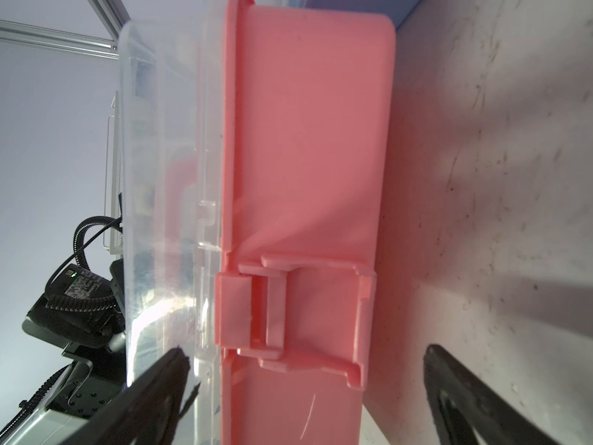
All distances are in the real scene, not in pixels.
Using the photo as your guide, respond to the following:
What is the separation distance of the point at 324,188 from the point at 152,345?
0.332 ft

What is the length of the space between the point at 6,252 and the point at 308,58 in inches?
36.67

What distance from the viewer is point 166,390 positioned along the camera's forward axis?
84 millimetres

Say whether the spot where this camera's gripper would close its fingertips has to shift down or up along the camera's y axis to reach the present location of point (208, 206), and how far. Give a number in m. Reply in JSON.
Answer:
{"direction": "up", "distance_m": 0.055}

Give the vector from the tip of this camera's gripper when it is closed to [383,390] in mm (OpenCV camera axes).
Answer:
(59, 63, 82)

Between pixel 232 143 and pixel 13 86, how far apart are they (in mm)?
926

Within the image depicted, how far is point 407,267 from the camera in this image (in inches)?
6.08

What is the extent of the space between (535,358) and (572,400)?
0.041 ft

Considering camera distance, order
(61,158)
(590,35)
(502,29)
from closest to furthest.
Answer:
1. (590,35)
2. (502,29)
3. (61,158)

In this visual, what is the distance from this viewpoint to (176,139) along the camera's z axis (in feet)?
0.326

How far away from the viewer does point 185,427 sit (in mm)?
115

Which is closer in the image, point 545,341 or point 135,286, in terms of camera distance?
point 545,341

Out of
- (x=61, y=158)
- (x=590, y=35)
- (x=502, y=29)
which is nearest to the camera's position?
(x=590, y=35)

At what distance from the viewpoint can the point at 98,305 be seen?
26.4cm

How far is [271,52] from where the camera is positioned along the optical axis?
90mm

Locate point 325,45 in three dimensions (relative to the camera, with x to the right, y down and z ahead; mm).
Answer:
(11, -60, 89)

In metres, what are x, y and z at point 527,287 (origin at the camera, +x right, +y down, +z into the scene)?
(0.085, 0.023, 0.090)

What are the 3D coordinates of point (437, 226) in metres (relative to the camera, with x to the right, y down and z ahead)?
(0.076, 0.002, 0.132)

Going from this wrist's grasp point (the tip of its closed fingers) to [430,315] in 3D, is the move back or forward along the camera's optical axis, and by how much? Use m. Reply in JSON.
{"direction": "forward", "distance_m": 0.040}

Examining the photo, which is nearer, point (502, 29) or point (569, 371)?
point (569, 371)

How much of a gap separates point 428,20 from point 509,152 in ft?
0.305

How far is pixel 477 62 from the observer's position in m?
0.110

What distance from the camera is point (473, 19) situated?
0.368 ft

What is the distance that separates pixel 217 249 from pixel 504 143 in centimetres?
12.2

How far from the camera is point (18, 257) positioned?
0.651 m

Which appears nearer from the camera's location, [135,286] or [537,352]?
[537,352]

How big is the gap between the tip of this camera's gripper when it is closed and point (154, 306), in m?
0.069
